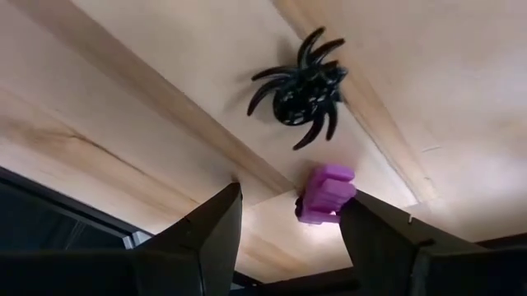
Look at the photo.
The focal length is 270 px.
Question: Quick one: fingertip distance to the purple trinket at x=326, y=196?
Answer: 0.7 inches

